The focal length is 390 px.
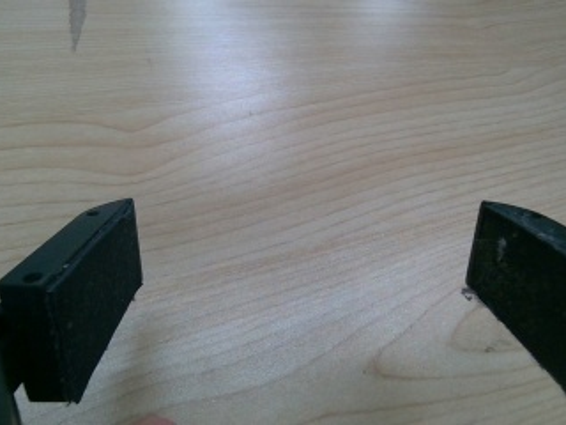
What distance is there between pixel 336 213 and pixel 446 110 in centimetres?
9.8

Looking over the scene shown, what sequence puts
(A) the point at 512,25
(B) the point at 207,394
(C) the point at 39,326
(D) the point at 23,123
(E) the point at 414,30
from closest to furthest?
(C) the point at 39,326
(B) the point at 207,394
(D) the point at 23,123
(E) the point at 414,30
(A) the point at 512,25

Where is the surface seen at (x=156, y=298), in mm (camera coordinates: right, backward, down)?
(-39, -116, 26)

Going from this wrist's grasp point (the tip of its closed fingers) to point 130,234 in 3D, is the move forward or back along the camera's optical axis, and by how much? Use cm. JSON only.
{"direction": "back", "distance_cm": 2.4}

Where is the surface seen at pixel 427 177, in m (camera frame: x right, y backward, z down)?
(0.061, -0.167, -0.015)

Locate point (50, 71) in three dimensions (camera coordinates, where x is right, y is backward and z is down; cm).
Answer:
(-10.9, -17.3, -6.6)

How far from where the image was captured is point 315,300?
0.406ft

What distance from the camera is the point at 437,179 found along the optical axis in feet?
0.548

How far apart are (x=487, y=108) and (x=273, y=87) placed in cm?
11.4

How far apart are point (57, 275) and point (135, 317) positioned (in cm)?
5.4

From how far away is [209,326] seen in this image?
113 millimetres

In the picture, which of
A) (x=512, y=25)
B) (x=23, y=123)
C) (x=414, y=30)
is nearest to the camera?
(x=23, y=123)

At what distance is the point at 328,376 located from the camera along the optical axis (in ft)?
0.360

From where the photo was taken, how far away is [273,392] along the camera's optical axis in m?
0.105

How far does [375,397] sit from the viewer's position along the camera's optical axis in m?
0.108

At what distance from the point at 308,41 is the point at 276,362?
182mm

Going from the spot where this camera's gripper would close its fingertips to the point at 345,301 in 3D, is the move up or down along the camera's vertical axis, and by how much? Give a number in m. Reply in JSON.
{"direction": "down", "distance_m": 0.021}

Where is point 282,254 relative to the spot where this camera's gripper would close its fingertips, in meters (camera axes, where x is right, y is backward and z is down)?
(-0.005, -0.019, 0.007)

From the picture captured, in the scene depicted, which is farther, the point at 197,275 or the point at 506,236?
the point at 197,275

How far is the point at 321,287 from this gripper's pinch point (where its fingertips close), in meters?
0.023

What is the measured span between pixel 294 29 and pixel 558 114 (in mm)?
154

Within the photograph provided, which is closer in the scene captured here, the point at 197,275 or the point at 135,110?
the point at 197,275

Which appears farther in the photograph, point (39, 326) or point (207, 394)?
point (207, 394)

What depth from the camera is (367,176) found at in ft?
0.532

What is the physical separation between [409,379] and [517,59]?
0.745ft

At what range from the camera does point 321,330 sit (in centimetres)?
11.8

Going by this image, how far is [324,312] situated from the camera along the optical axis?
0.121m
